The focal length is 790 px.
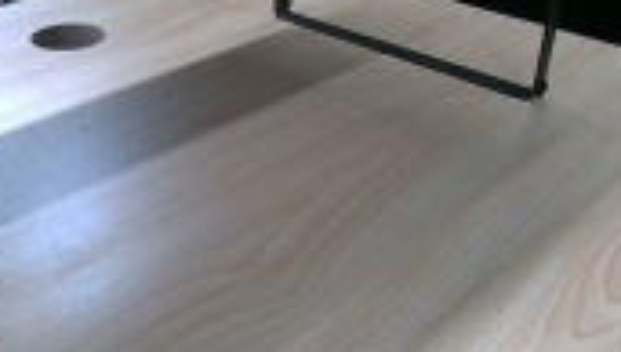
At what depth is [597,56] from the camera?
1.641ft

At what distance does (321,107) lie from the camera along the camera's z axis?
417 mm

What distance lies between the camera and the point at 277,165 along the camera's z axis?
0.36 meters

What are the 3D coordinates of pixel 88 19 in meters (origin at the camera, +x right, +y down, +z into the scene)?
(-0.147, -0.103, 0.519)

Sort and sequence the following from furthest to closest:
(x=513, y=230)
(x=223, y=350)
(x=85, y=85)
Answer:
(x=85, y=85), (x=513, y=230), (x=223, y=350)

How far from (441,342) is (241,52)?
0.875ft

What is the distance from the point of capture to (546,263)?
12.04 inches

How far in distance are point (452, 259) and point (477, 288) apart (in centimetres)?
1.8

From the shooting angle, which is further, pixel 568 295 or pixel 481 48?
pixel 481 48

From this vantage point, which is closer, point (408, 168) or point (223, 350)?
point (223, 350)

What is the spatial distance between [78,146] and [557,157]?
226 mm

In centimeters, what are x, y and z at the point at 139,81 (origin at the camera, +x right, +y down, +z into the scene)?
(-9.5, -5.2, 43.7)

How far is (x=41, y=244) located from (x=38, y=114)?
0.392 ft

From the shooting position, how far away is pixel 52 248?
0.971ft

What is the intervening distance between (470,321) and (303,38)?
27.5 cm

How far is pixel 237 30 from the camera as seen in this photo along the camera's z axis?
1.681ft

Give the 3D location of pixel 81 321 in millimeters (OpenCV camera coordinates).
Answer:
(-78, 49, 261)

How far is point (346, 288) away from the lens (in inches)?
11.23

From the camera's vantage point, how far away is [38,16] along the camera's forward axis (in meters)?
0.52

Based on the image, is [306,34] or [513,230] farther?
[306,34]

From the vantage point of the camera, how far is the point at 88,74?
17.34 inches

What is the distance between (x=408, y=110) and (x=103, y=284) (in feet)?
0.66

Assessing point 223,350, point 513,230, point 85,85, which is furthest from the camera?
point 85,85
